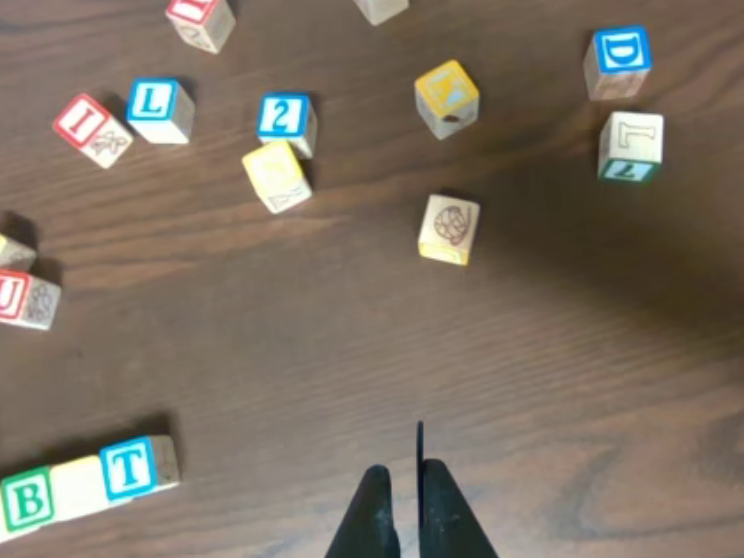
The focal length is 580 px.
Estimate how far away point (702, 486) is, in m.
0.32
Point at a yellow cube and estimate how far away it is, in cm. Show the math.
Position in the image: (275, 169)
Edges: (263, 148), (292, 206)
Apparent size = sqrt((292 - 263)^2 + (206 - 148)^2) = 65 px
True size: about 4.0 cm
Depth = focal length * true size / apparent size = 580 * 4.0 / 65 = 35.7 cm
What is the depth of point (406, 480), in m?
0.34
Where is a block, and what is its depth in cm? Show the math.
Position in the image: (447, 98)
Edges: (430, 71), (463, 126)
Apparent size = sqrt((463 - 430)^2 + (126 - 71)^2) = 64 px
True size: about 3.9 cm
Depth = focal length * true size / apparent size = 580 * 3.9 / 64 = 35.3 cm
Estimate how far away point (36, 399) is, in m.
0.36
